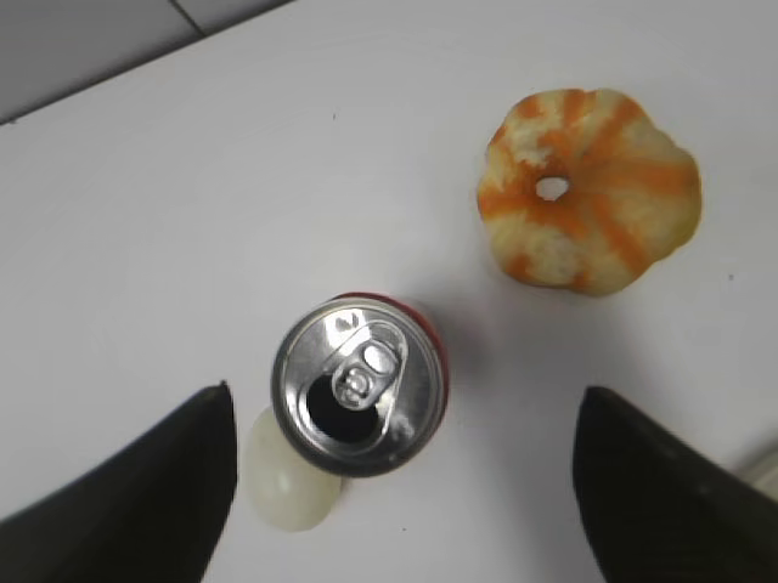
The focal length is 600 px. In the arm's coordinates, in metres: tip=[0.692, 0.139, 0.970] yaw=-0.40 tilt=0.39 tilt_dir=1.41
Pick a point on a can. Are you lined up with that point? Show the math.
Can: at (360, 369)
Spot straight below the gripper: (417, 376)
Error right in the image: about -0.018 m
Error up in the image: about 0.002 m
Image right, in the arm's axes = (cos(yaw), sin(yaw)) = (cos(-0.40), sin(-0.40)) = (0.921, -0.389)
Image up, in the arm's axes = (-sin(yaw), cos(yaw)) = (0.389, 0.921)
Move = error right * image right + error up * image up = -0.018 * (0.921, -0.389) + 0.002 * (0.389, 0.921) = (-0.016, 0.009) m
New position = tip + move = (0.692, 0.139) + (-0.016, 0.009) = (0.676, 0.148) m
Distance to move = sqrt((-0.016)^2 + 0.009^2) = 0.018 m
Lined up (within 0.02 m)? 0.018 < 0.02, so yes
